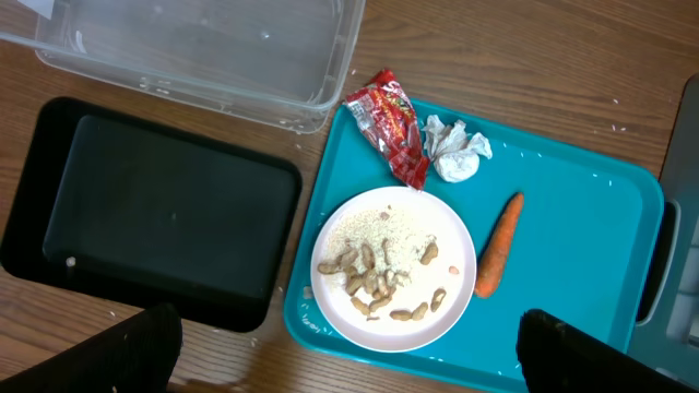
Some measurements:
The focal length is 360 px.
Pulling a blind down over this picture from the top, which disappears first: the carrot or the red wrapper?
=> The red wrapper.
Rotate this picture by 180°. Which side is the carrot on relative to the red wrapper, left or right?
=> Left.
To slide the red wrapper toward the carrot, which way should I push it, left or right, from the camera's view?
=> Right.
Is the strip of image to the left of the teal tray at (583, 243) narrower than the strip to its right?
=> No.
